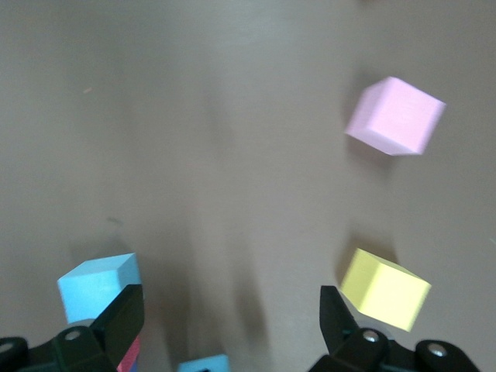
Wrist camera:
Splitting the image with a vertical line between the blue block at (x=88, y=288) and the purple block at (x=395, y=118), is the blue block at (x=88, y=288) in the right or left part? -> left
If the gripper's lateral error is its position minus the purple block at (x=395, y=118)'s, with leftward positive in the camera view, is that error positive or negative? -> positive
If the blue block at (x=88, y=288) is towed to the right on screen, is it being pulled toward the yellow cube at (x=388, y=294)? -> yes
